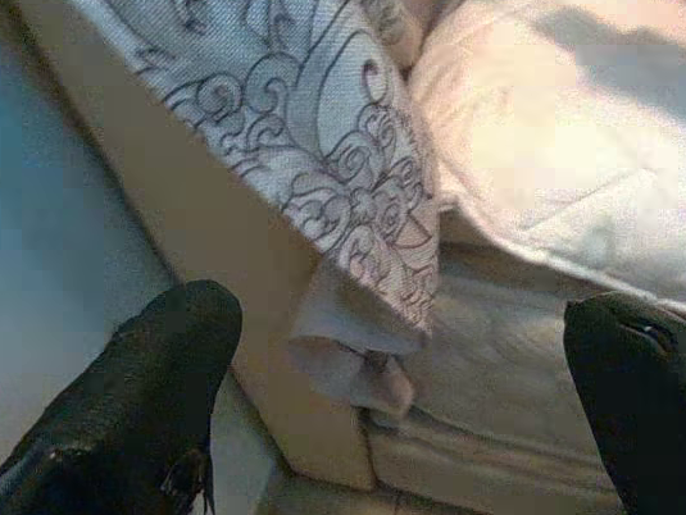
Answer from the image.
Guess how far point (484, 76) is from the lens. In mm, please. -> Approx. 399 mm.
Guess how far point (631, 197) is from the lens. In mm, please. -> Approx. 332 mm.
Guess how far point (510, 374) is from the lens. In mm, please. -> Approx. 425 mm.
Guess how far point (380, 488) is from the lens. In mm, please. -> Approx. 786 mm.
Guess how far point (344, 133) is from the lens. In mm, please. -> Approx. 239 mm.
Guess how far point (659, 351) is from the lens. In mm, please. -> Approx. 73 mm.
